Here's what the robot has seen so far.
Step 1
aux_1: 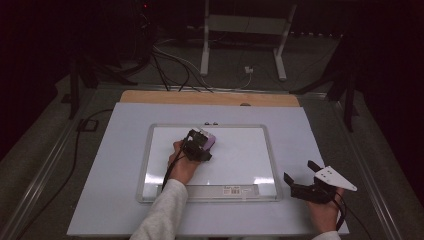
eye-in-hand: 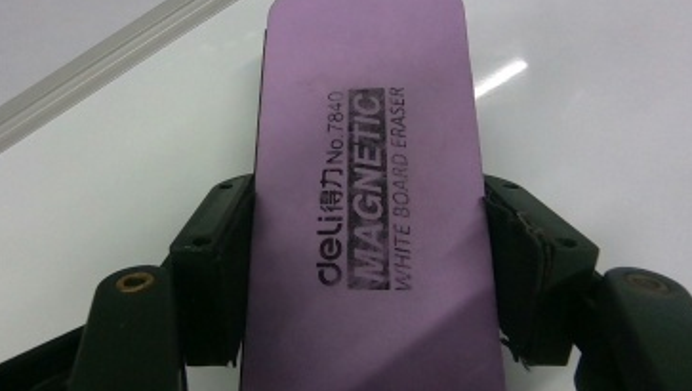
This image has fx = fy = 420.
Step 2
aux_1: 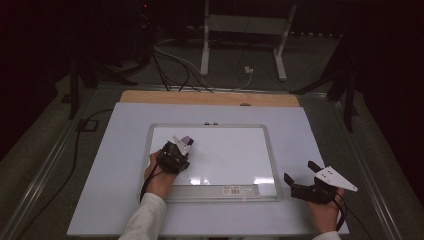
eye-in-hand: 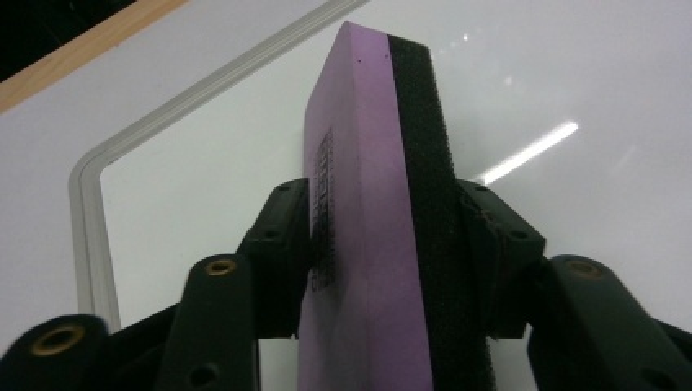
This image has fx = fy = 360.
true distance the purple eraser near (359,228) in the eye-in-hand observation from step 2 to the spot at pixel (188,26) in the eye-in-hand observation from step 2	24.3 centimeters
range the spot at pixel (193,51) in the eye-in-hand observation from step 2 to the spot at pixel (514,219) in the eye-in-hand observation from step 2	23.2 centimeters
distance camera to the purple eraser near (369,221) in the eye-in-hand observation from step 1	8.2 centimeters
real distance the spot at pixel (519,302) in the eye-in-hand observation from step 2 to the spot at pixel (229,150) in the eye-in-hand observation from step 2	14.3 centimeters
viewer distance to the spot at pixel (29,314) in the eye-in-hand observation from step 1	12.3 centimeters
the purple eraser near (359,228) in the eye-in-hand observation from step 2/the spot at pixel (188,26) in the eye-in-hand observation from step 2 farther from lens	the spot at pixel (188,26) in the eye-in-hand observation from step 2
